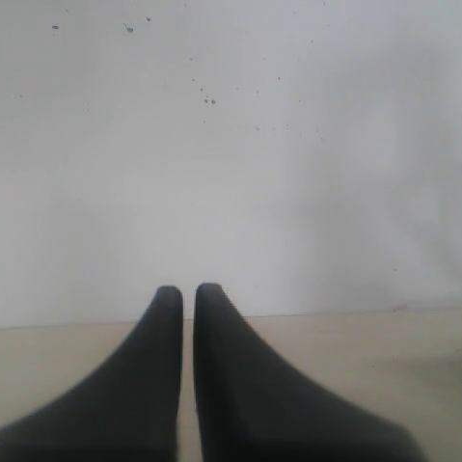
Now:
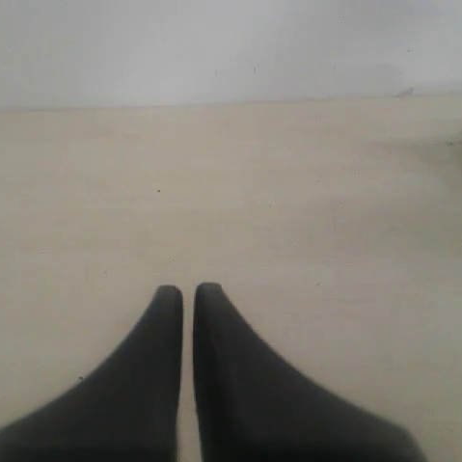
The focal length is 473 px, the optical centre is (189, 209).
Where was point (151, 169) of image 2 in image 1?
hidden
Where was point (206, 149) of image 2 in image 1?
hidden
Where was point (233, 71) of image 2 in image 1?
[237, 289]
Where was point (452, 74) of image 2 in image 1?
[441, 290]
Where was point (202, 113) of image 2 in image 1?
hidden
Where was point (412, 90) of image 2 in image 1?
[406, 304]
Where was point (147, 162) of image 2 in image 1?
hidden
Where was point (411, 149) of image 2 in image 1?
[413, 369]
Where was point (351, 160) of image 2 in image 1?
[356, 381]
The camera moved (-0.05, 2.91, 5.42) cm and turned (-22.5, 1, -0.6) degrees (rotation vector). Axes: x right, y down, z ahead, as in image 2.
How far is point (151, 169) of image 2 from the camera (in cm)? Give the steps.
In image 1: hidden, so can't triangulate
Estimated depth ≈ 53.9 cm
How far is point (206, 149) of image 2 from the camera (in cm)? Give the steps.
In image 1: hidden, so can't triangulate
Estimated depth ≈ 57.5 cm
